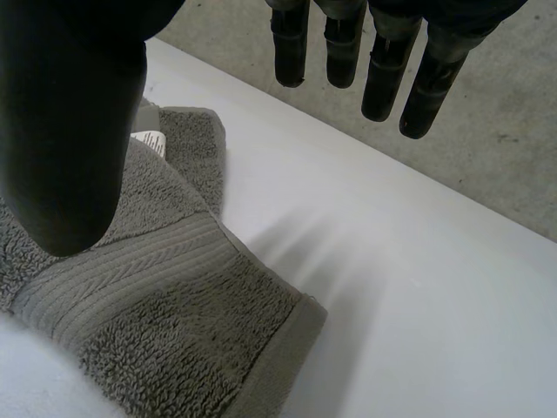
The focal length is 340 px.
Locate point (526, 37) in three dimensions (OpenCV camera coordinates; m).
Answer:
(0.353, -0.237, 0.478)

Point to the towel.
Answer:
[148,296]

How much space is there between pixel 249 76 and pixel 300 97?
0.12m

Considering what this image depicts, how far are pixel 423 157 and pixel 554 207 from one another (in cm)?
20.6

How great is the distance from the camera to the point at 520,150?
1.706ft

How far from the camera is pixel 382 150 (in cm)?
61.5

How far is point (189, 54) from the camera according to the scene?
2.452ft

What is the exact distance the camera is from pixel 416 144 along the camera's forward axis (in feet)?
1.93

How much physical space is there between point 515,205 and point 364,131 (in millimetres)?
274

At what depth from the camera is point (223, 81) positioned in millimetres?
646

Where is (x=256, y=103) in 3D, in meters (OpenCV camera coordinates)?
(-0.033, -0.178, 0.593)

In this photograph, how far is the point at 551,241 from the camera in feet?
1.73

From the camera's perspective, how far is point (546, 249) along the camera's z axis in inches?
19.23

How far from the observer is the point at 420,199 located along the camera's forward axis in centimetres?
48.1

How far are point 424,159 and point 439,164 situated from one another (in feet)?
0.09
